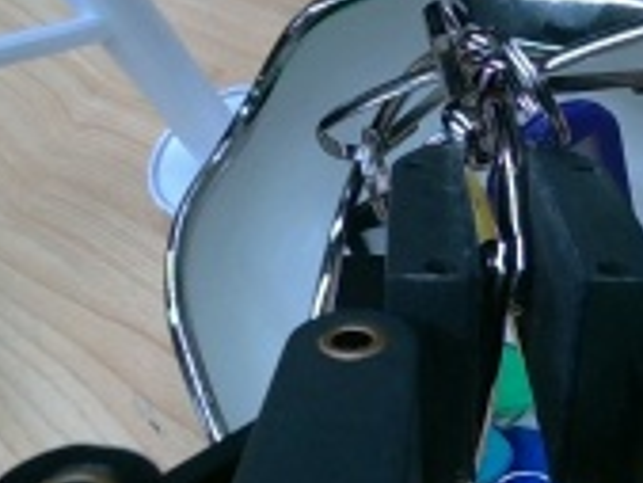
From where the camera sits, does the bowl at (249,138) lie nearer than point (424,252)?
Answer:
No.
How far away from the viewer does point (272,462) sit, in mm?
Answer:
~61 mm.
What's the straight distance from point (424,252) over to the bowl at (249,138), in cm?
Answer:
~10.2 cm.
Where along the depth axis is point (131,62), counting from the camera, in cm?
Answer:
~24.5 cm.
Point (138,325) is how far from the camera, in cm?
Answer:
~28.3 cm.
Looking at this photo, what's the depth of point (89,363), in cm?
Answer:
~28.4 cm.
